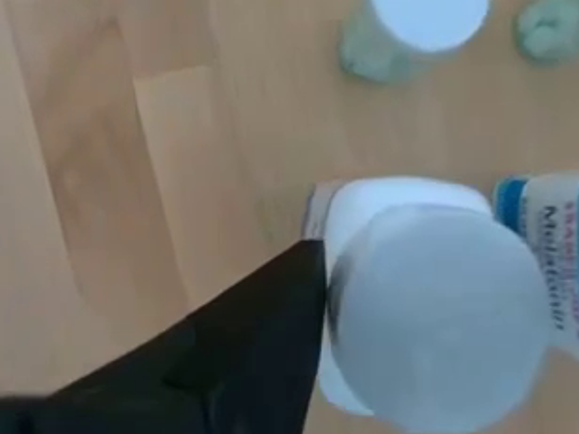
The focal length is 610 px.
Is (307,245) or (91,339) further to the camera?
(91,339)

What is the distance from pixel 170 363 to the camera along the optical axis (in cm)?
7.0

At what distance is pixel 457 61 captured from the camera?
0.185 meters

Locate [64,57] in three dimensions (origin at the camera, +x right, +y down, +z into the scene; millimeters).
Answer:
(-108, -79, 320)

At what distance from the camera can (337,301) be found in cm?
9.7

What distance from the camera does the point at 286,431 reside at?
0.089 meters

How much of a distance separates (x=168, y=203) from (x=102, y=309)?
0.197ft

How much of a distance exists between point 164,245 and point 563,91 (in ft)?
0.697

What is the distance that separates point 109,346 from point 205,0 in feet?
0.671

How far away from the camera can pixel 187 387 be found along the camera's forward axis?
0.212ft

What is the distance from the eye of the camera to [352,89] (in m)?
0.183

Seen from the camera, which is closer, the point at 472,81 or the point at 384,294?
the point at 384,294

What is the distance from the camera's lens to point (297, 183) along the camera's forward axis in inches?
7.24

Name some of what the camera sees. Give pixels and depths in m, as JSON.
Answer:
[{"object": "white-capped white bottle", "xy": [435, 312], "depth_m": 0.090}]

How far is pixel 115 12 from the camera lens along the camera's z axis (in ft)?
1.049

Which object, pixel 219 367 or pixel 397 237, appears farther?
pixel 397 237

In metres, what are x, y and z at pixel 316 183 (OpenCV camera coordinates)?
(0.009, -0.010, 0.184)

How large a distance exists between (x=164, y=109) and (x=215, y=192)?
0.160ft
